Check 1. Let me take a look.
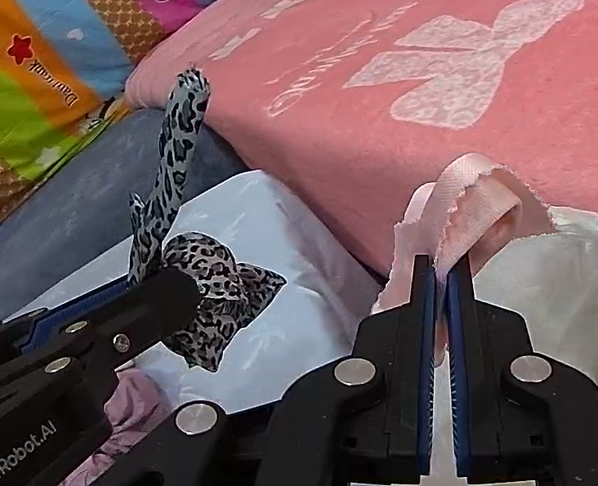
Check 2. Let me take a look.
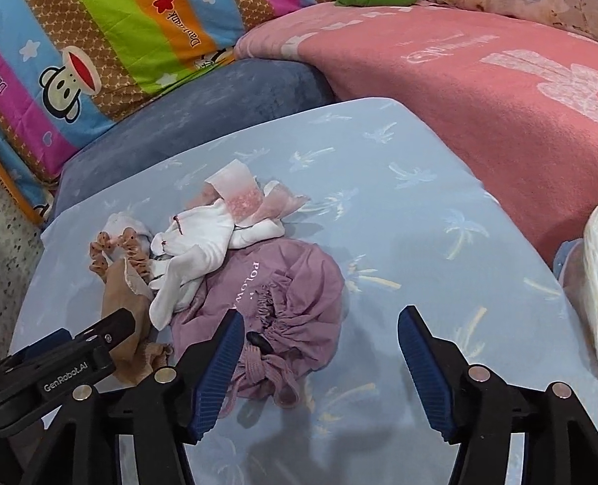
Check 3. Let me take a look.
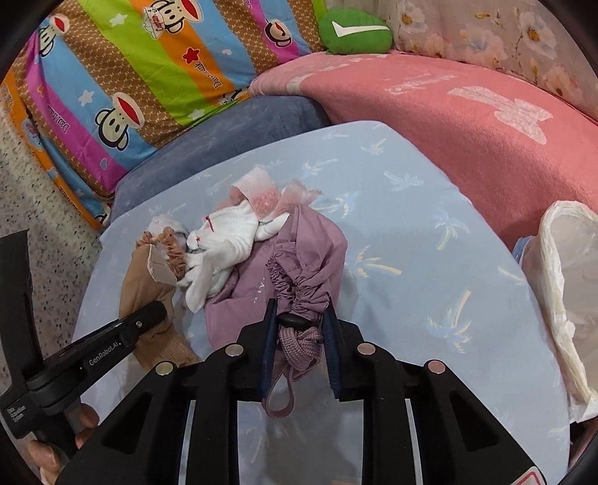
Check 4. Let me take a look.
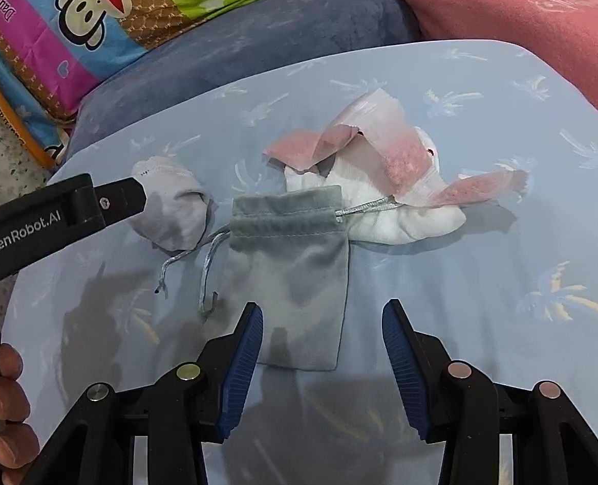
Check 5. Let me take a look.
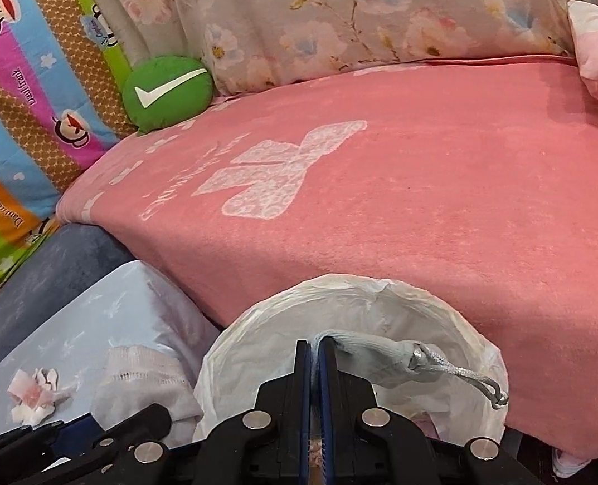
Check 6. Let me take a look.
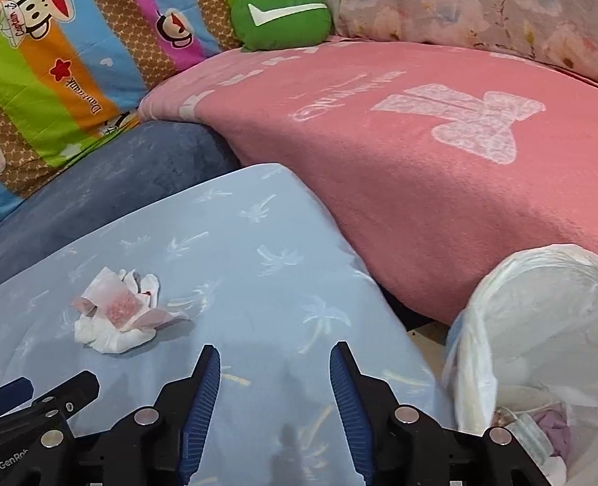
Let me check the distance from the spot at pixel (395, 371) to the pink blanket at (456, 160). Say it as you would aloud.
twenty-three centimetres
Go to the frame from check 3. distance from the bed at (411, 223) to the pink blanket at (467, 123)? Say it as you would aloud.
twenty-three centimetres
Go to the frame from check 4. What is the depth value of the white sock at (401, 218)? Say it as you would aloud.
fourteen centimetres
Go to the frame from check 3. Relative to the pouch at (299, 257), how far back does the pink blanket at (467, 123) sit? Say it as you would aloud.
twelve centimetres
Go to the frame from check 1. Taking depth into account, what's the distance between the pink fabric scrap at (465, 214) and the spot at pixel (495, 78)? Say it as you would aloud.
forty centimetres
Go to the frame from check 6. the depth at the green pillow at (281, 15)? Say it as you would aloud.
ninety-three centimetres
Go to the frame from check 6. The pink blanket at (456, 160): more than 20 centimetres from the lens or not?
yes
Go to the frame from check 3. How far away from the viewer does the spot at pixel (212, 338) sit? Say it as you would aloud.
sixteen centimetres
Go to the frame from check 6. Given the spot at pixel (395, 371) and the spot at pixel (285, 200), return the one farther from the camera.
the spot at pixel (285, 200)
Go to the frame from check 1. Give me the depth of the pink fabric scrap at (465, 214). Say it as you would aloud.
twelve centimetres
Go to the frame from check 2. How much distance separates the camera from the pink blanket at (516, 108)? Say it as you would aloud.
twenty-seven centimetres
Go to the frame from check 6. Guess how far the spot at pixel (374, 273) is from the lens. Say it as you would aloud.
forty-eight centimetres
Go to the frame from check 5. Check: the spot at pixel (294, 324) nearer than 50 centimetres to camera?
yes
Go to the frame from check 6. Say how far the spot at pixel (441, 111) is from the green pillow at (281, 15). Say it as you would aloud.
eighty-four centimetres
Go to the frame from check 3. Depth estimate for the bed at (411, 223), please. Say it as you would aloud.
twenty-one centimetres
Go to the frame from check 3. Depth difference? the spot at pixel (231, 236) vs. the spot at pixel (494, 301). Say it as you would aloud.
eight centimetres
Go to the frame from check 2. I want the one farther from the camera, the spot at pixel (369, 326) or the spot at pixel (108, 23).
the spot at pixel (108, 23)
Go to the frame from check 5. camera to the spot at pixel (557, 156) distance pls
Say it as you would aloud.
thirty-two centimetres
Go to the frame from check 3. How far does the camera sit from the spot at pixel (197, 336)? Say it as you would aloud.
twenty centimetres
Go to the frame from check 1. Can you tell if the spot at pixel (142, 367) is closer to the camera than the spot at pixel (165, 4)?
yes
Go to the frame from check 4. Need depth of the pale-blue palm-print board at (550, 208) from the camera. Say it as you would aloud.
fourteen centimetres
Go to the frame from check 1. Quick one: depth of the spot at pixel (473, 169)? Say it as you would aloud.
twelve centimetres
